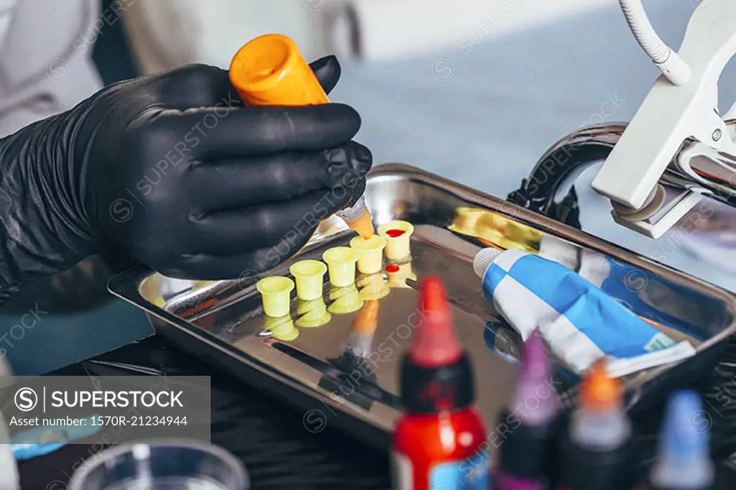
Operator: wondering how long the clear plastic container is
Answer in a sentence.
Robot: The length of the clear plastic container is about 0.069 metres.
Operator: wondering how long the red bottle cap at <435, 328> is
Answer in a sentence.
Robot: The length of the red bottle cap at <435, 328> is about 0.035 metres.
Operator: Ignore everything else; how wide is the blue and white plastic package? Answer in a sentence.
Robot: The estimated width of the blue and white plastic package is 0.040 metres.
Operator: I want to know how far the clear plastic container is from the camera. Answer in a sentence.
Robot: From the lens, the clear plastic container is about 0.572 metres away.
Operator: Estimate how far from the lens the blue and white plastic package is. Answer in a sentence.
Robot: The blue and white plastic package has a depth from the camera of 0.692 metres.
